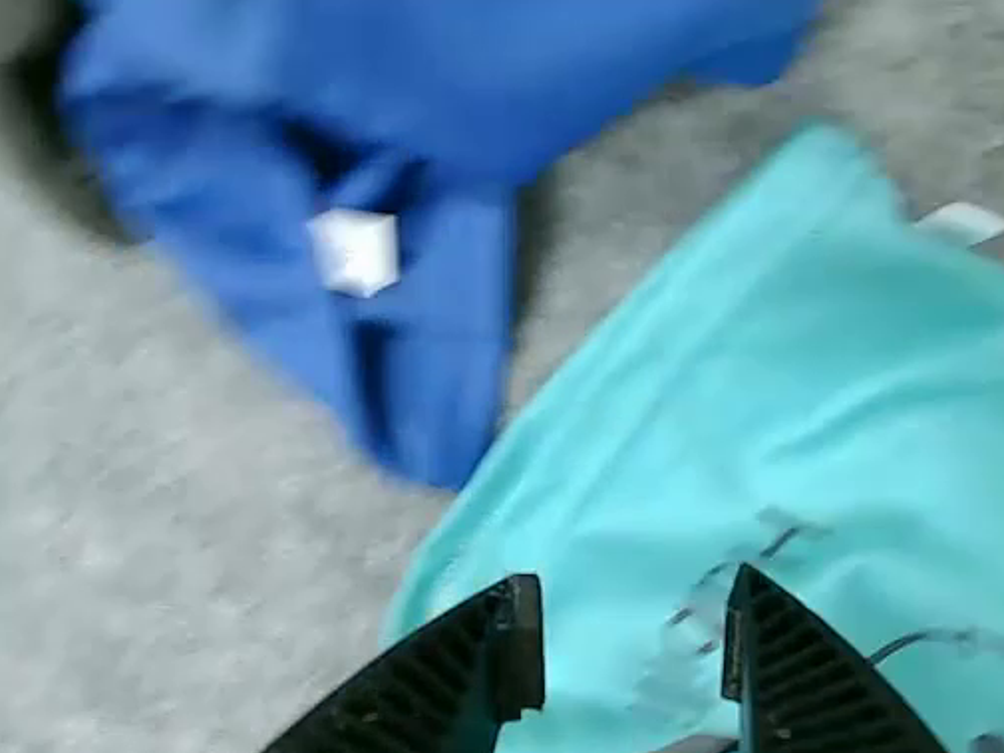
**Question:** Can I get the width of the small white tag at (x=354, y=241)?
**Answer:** 1.8 cm

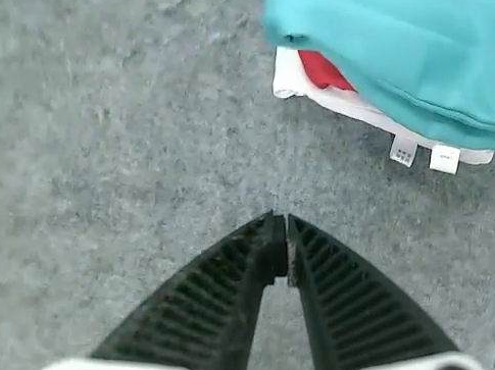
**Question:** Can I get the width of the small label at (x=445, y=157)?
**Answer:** 1.4 cm

